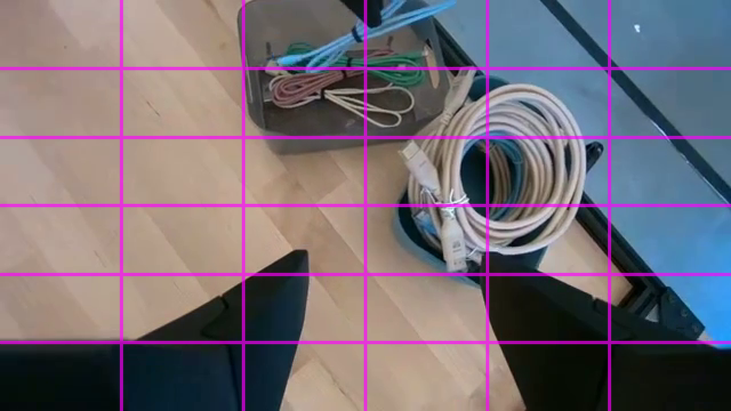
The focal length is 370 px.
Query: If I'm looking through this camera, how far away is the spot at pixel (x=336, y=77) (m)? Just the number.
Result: 0.421
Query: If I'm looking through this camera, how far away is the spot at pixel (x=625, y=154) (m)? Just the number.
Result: 1.460
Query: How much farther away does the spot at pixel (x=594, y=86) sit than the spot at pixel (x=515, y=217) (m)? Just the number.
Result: 1.172
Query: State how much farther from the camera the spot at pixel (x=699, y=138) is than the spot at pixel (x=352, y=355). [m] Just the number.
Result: 1.168
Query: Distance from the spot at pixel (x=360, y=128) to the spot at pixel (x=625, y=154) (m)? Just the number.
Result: 1.473
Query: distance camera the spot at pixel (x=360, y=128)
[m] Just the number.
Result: 0.428
